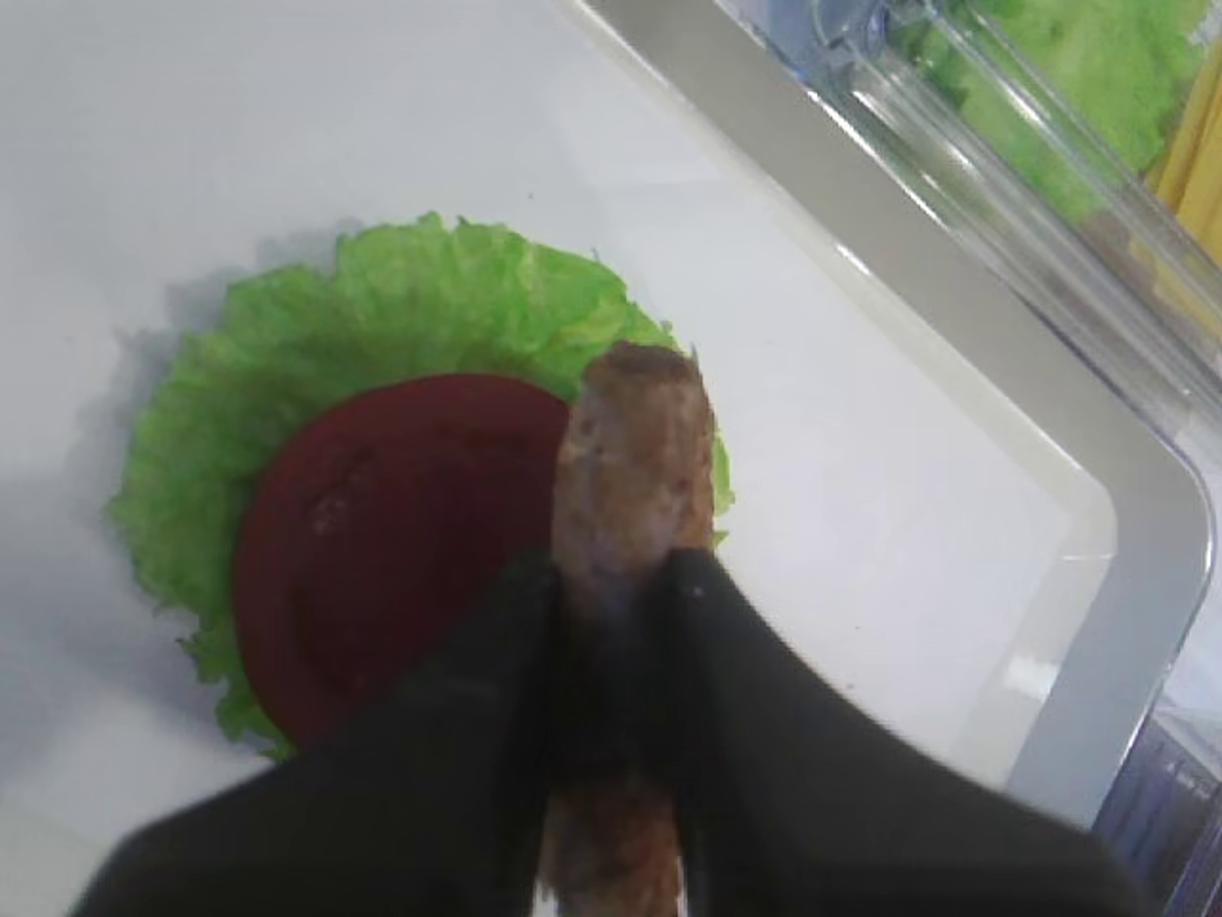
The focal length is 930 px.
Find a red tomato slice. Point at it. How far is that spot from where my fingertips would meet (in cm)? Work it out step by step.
Where the fingertips would meet: at (612, 620), depth ≈ 12.2 cm
Red tomato slice: at (382, 537), depth ≈ 17.4 cm
Ahead = object depth − fingertip depth = 17.4 − 12.2 = 5.2 cm
Right of the fingertips ≈ -4.3 cm
Down from the fingertips ≈ -0.5 cm
Total distance = √(ahead² + right² + down²) = √(5.2² + (-4.3)² + (-0.5)²) = 6.8 cm
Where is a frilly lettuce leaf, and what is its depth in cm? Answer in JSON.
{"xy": [382, 306], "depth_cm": 18.0}
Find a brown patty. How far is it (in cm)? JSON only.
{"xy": [642, 480], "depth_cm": 11.6}
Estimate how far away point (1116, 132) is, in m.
0.246
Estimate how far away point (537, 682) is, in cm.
9.3
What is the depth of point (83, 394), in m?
0.181
